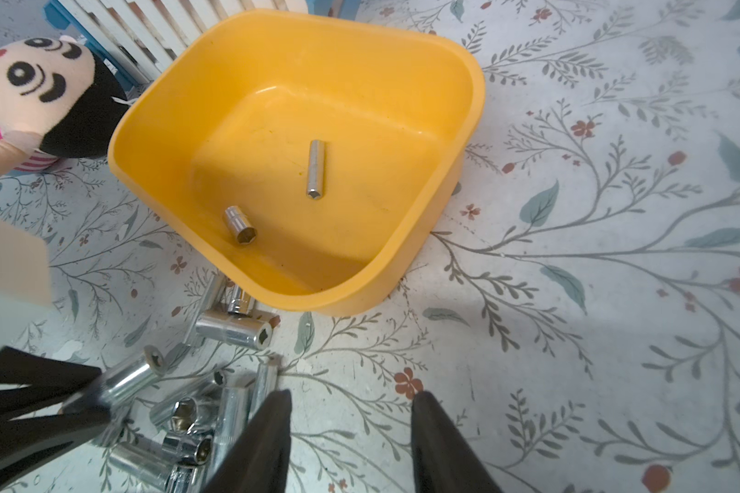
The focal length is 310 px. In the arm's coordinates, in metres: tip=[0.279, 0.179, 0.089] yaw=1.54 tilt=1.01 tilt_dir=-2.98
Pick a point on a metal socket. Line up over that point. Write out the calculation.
Metal socket: at (237, 221)
Spot straight below the gripper: (394, 415)
Error right in the image ≈ -0.105 m
Error up in the image ≈ 0.117 m
Image right, in the arm's axes = (cos(yaw), sin(yaw)) = (cos(1.54), sin(1.54)) = (0.031, 1.000)
Image up, in the arm's axes = (-sin(yaw), cos(yaw)) = (-1.000, 0.031)
Move = error right * image right + error up * image up = -0.105 * (0.031, 1.000) + 0.117 * (-1.000, 0.031) = (-0.120, -0.101) m
New position = tip + move = (0.279, 0.179) + (-0.120, -0.101) = (0.159, 0.078) m
Length of the move = sqrt((-0.120)^2 + (-0.101)^2) = 0.157 m
Lined up to begin with (within 0.02 m)? 0.157 >= 0.02, so no
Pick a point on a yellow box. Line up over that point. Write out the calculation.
Yellow box: at (280, 80)
Spot straight below the gripper: (394, 415)
Error right in the image ≈ -0.088 m
Error up in the image ≈ 0.258 m
Image right, in the arm's axes = (cos(yaw), sin(yaw)) = (cos(1.54), sin(1.54)) = (0.031, 1.000)
Image up, in the arm's axes = (-sin(yaw), cos(yaw)) = (-1.000, 0.031)
Move = error right * image right + error up * image up = -0.088 * (0.031, 1.000) + 0.258 * (-1.000, 0.031) = (-0.261, -0.080) m
New position = tip + move = (0.279, 0.179) + (-0.261, -0.080) = (0.018, 0.099) m
Length of the move = sqrt((-0.261)^2 + (-0.080)^2) = 0.273 m
Lined up to begin with (within 0.02 m)? 0.273 >= 0.02, so no
